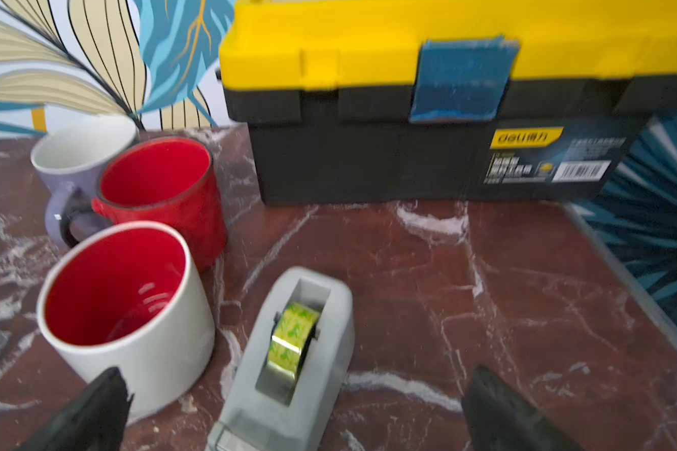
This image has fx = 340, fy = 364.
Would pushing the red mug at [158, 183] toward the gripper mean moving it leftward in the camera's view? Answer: No.
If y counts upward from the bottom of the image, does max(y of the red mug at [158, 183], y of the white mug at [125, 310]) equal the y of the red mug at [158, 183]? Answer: Yes.
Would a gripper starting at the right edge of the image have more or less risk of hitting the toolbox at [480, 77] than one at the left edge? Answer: More.
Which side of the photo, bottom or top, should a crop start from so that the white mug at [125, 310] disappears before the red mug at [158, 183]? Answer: Bottom.
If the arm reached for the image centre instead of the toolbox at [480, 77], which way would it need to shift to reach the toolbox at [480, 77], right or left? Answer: Right.
